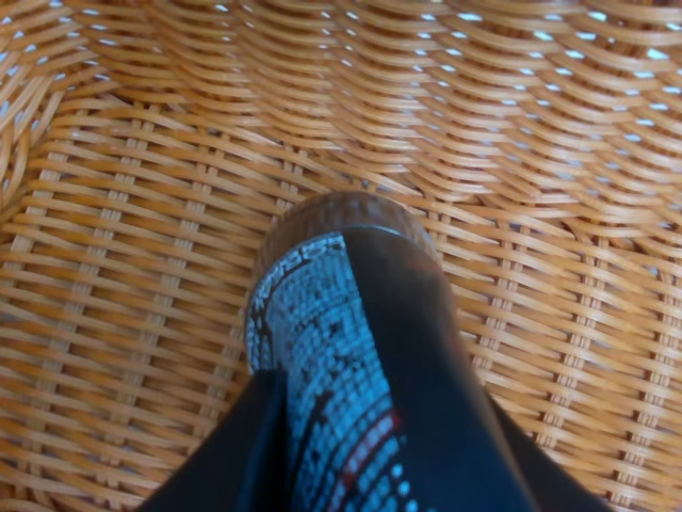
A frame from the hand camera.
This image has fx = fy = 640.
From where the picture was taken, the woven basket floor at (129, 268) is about 0.185m away.
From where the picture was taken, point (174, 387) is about 0.180m away.
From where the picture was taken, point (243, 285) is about 0.184m away.
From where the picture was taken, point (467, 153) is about 0.174m away.
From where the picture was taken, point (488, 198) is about 0.185m away.
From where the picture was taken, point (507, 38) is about 0.140m away.
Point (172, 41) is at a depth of 0.170m.
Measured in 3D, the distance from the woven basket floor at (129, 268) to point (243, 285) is 0.033m.
